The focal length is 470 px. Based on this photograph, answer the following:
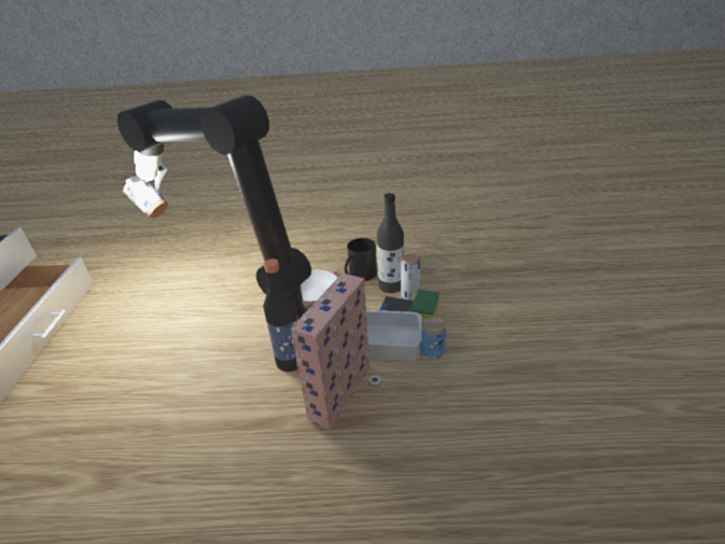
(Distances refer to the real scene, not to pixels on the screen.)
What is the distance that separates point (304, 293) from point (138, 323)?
48.2cm

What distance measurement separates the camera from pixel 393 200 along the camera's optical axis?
4.103 feet

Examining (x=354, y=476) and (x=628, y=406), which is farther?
(x=628, y=406)

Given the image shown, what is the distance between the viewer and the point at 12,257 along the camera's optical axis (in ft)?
4.408

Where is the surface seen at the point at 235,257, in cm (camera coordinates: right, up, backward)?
(-43.6, 4.7, -160.1)

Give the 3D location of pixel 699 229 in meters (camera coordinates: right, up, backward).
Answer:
(1.139, 0.141, -1.595)

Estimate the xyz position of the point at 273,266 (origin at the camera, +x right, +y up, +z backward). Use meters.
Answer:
(-0.192, 0.011, -1.003)

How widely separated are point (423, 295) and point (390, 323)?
0.129 meters

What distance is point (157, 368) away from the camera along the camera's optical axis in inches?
46.69

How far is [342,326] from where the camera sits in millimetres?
948

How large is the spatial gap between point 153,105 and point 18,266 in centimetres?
68.8

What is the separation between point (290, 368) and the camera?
1.149m

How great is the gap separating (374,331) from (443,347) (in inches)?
7.86

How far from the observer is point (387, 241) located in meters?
1.293

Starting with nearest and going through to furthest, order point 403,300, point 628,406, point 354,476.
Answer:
point 354,476, point 628,406, point 403,300

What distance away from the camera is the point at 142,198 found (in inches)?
52.26

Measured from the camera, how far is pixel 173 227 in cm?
180.3

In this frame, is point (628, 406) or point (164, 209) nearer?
point (628, 406)

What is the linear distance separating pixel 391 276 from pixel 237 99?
0.633m

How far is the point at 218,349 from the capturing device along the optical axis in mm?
1233

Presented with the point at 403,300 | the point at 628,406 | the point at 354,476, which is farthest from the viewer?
the point at 403,300

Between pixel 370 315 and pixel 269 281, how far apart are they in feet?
1.110
